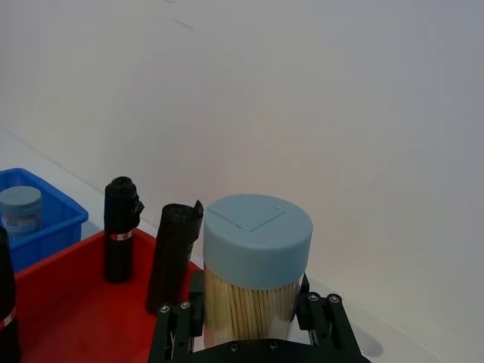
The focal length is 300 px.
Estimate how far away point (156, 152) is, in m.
0.509
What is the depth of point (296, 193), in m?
0.404
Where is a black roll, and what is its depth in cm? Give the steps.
Position in the image: (178, 231)
Endpoints: (154, 252), (188, 260)
Apparent span = √((188 − 154)² + (260 − 252)²) = 35 px
True span ≈ 4.3 cm
Distance = focal length × true span / apparent span = 300 × 4.3 / 35 = 36.9 cm
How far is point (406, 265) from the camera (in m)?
0.358
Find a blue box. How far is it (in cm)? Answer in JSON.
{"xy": [63, 215], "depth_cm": 46.4}
